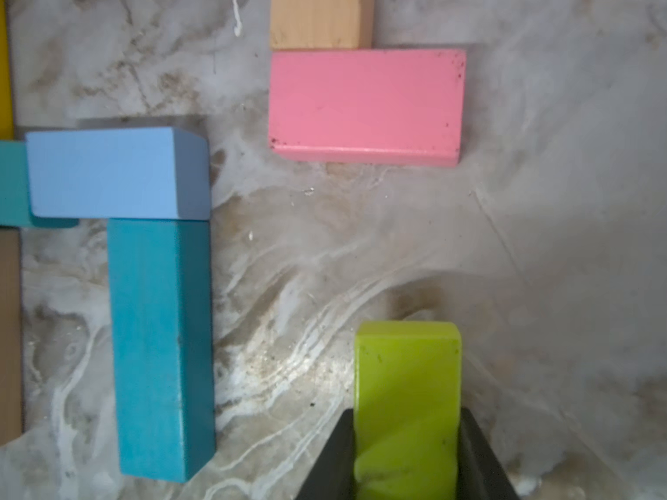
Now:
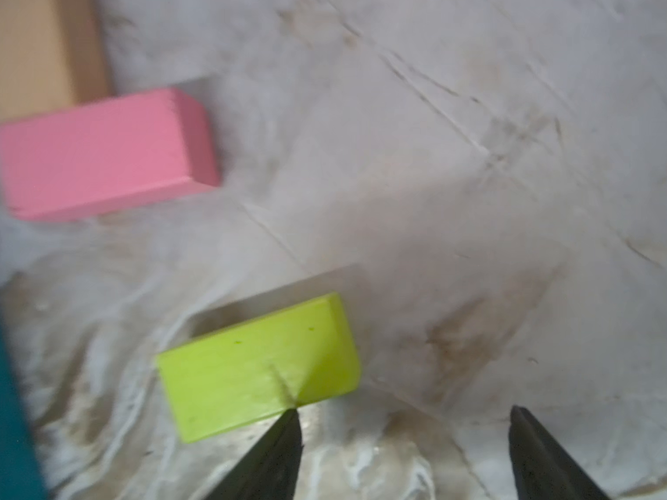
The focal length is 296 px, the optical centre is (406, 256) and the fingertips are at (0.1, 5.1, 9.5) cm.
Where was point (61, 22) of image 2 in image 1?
out of view
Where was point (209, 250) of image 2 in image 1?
[425, 227]
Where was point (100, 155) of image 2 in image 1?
[369, 107]
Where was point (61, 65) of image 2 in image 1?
[355, 2]
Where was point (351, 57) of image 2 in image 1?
[647, 58]
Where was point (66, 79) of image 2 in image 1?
[356, 17]
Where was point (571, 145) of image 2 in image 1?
out of view
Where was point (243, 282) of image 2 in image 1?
[451, 270]
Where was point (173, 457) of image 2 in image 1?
[332, 416]
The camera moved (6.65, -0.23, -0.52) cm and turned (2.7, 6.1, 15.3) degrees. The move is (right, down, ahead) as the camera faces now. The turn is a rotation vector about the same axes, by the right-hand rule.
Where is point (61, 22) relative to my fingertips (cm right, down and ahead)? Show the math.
In image 1: out of view, so can't triangulate
Depth by eye ~ 9.3 cm
Right of the camera ~ -10.9 cm
Down from the camera ~ -6.9 cm
From the fingertips = (right, down, depth) - fingertips = (-10.9, -6.9, 9.3) - (0.1, 5.1, 9.5) = (-11.0, -12.0, -0.2) cm
Between the fingers? no
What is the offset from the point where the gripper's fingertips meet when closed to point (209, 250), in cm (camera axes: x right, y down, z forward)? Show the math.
In image 1: (425, 227)
Lens distortion: small
With the camera's turn undone = (425, 227) rotated by (-2.7, -6.1, -15.3) degrees = (387, 241)
Disparity in x = 387 - 209 = 178 px
Pixels from centre = 387 - 406 = -19 px
Depth = (focal length * move right - pixels from centre * move ahead) / disparity = (296 * 6.65 - (-19) * (-0.52)) / 178 = (1968.4 - 9.88) / 178 = 1958.52 / 178 = 11.0 cm
Right of the camera = (x - centre x) * depth / focal length = (209 - 406) * 11.0 / 296 = -7.3 cm
Down from the camera = (y - centre y) * depth / focal length = (250 - 256) * 11.0 / 296 = -0.2 cm
From the fingertips = (right, down, depth) - fingertips = (-7.3, -0.2, 11.0) - (0.1, 5.1, 9.5) = (-7.4, -5.3, 1.5) cm
Between the fingers? no
